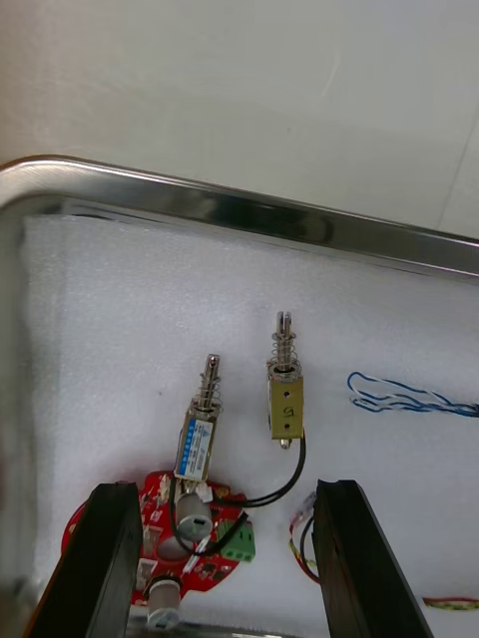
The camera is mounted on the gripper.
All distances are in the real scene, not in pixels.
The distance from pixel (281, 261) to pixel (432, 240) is 5.3 centimetres.
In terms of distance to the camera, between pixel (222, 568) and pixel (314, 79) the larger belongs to pixel (222, 568).
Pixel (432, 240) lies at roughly 12.6 centimetres from the camera.
